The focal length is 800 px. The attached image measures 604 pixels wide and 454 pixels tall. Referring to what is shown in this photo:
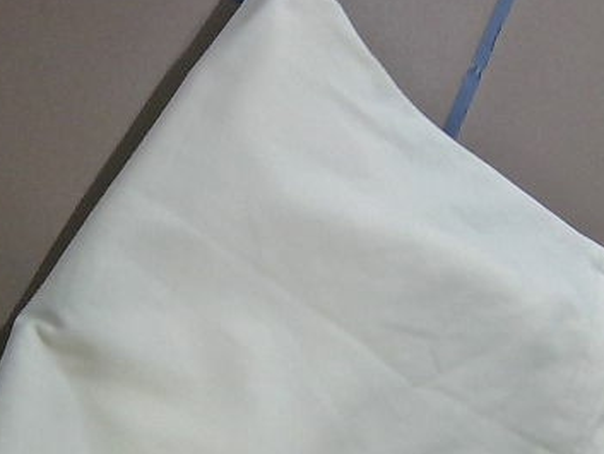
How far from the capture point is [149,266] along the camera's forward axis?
1.055 ft

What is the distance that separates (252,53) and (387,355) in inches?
6.07

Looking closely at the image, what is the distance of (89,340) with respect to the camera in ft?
0.992

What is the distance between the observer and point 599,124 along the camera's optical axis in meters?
0.491

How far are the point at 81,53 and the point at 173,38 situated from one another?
4.3 cm

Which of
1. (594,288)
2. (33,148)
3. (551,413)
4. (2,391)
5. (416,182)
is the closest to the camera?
(2,391)

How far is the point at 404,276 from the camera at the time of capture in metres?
0.387

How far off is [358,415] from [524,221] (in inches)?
5.91

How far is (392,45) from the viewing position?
0.411 metres

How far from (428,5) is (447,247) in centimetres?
12.9

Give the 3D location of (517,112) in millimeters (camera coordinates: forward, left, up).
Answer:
(455, -120, 64)

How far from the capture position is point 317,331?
361mm

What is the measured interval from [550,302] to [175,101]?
0.234 m

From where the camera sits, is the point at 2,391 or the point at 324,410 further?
the point at 324,410

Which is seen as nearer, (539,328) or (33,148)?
(33,148)

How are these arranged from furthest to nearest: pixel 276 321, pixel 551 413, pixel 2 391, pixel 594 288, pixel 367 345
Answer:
pixel 594 288 → pixel 551 413 → pixel 367 345 → pixel 276 321 → pixel 2 391

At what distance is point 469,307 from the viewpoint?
408 millimetres

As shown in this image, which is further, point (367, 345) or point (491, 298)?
point (491, 298)

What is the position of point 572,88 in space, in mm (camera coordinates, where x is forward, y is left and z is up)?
(481, -158, 81)

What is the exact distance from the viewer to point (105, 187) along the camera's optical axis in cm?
32.2

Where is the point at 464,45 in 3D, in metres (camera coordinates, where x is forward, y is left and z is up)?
(0.438, -0.087, 0.098)

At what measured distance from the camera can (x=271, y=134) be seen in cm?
35.7

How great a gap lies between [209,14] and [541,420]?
10.54 inches
